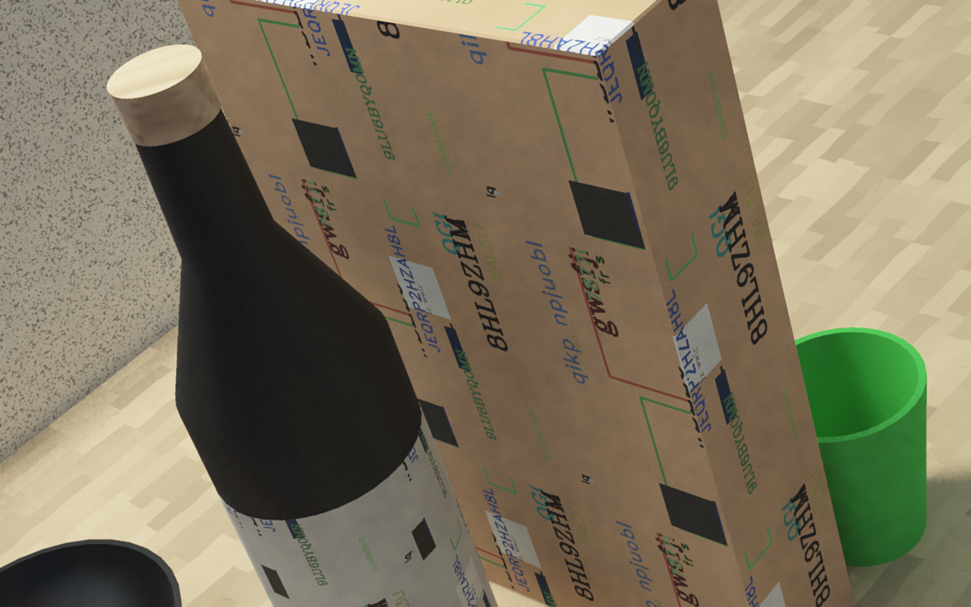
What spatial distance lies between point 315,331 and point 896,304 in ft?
1.18

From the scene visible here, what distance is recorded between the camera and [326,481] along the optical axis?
59.4 cm

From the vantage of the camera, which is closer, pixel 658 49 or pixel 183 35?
pixel 658 49

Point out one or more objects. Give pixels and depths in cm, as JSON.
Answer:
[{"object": "cup", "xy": [878, 457], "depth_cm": 67.7}]

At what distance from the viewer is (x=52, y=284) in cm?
93.8

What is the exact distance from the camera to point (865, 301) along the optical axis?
0.85 m

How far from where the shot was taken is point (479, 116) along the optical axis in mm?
575

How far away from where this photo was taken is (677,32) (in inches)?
21.47

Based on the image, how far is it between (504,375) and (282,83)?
13.1 cm

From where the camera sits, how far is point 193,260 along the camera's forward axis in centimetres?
57.1

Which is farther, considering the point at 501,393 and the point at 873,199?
the point at 873,199

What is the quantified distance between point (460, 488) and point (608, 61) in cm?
26.2

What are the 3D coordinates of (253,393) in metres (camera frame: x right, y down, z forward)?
(-0.073, 0.029, 0.578)

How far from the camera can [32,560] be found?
0.81m

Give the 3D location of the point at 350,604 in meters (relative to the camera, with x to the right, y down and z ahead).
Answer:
(-0.046, 0.103, 0.625)

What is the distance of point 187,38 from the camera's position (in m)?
0.96

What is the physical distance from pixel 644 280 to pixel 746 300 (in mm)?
50
